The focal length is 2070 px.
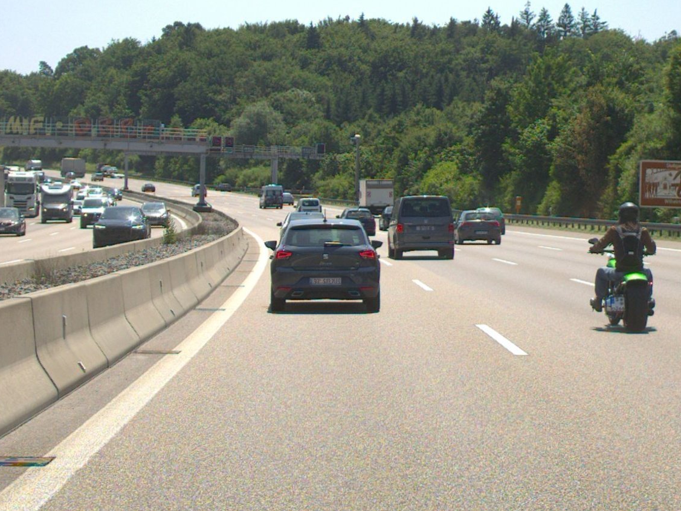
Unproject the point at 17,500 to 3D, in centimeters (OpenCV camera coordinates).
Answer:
(-170, 128, 1094)

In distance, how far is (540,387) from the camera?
17.8 m

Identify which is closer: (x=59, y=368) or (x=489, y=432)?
(x=489, y=432)

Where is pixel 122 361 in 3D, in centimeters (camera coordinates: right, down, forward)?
(-208, 100, 1982)

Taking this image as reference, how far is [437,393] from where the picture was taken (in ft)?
56.7

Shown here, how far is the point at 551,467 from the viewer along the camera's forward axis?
484 inches

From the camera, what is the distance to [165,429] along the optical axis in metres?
14.4

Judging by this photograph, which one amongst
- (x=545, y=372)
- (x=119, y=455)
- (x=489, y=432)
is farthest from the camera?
(x=545, y=372)

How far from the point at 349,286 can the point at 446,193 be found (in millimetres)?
33127

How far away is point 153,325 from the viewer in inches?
931

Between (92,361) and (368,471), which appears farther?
(92,361)

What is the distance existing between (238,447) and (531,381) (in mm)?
5520

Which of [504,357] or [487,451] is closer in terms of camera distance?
[487,451]

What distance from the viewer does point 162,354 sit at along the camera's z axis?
21.7 meters

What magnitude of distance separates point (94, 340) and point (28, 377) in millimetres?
3941

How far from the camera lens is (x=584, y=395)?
17.0m

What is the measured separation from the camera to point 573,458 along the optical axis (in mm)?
12755

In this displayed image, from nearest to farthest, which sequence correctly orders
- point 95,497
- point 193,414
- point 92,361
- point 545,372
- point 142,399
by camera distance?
point 95,497 < point 193,414 < point 142,399 < point 92,361 < point 545,372

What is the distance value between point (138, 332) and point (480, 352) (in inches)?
144

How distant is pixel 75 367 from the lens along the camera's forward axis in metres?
17.0

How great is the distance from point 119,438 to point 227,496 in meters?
2.82

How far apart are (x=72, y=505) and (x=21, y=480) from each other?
1.00m

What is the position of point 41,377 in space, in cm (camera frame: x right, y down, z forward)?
(-223, 90, 1554)
